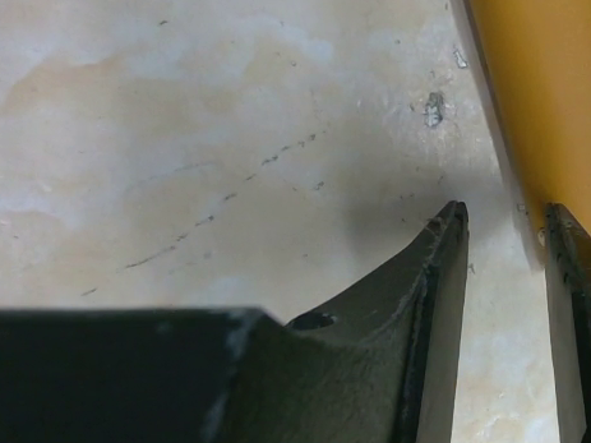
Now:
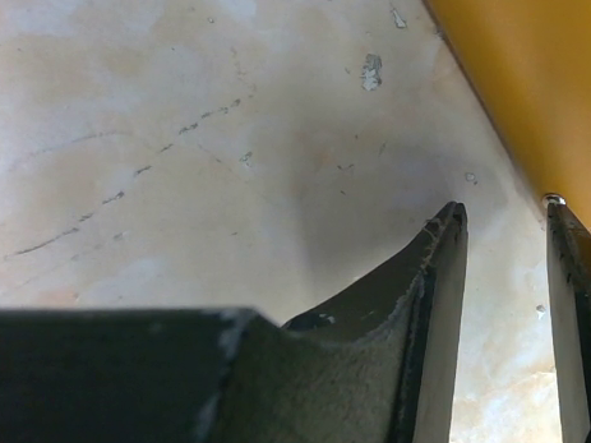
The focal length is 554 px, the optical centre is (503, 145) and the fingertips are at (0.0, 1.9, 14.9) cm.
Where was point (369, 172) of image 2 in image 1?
[428, 202]
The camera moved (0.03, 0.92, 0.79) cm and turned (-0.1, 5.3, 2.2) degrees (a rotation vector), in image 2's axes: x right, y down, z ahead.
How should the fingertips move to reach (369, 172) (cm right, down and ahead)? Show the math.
Match in image 1: (428, 202)
Lens distortion: small
Corrected for the turn = (428, 202) rotated by (0.1, -5.3, -2.2) degrees = (377, 206)
Parallax in y = 206 − 172 = 34 px
Pixels from centre = 206 − 145 = 61 px
Depth = (focal length × move down − pixels from centre × move ahead) ÷ parallax = (554 × 0.92 − 61 × 0.79) ÷ 34 = (509.68 − 48.19) ÷ 34 = 461.49 ÷ 34 = 13.6 cm
Right of the camera = (x − centre x) × depth ÷ focal length = (369 − 503) × 13.6 ÷ 554 = -3.3 cm
Down from the camera = (y − centre y) × depth ÷ focal length = (172 − 145) × 13.6 ÷ 554 = 0.7 cm
From the fingertips = (right, down, depth) − fingertips = (-3.3, 0.7, 13.6) − (0.0, 1.9, 14.9) = (-3.3, -1.2, -1.3) cm
Between the fingers? no
